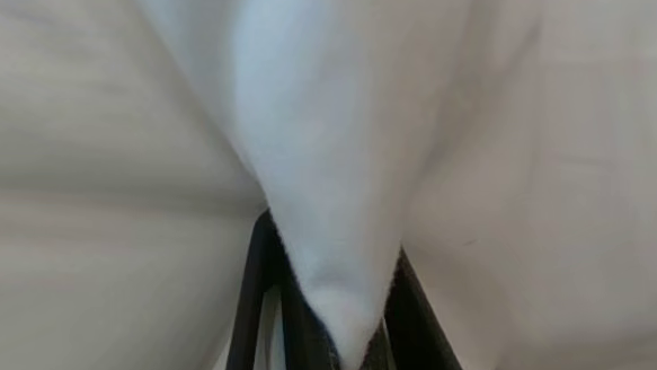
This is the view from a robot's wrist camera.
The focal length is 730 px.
Prompt: Give me the depth of the spot at column 11, row 131. Answer in m.
Response: 0.13m

Prompt: Find the distance between the spot at column 80, row 175 and the spot at column 118, row 281. Answer in m.
Response: 0.02m

Prompt: From the camera's point of view, is the spot at column 3, row 238 more than 0.065m away? Reply YES or NO.
Response: YES

Prompt: Tell me the distance from the camera to the spot at column 96, row 310. Answer in m.
Response: 0.13m

Prompt: How far is the spot at column 181, row 319 from where the picture was taken in m?
Response: 0.13m

Prompt: I'd like to know the distance between the spot at column 3, row 238 and the spot at column 11, row 131. Answer in m.
Response: 0.02m

Prompt: Length of the straight line joining the spot at column 181, row 319 and the spot at column 139, row 278 in m?
Response: 0.01m

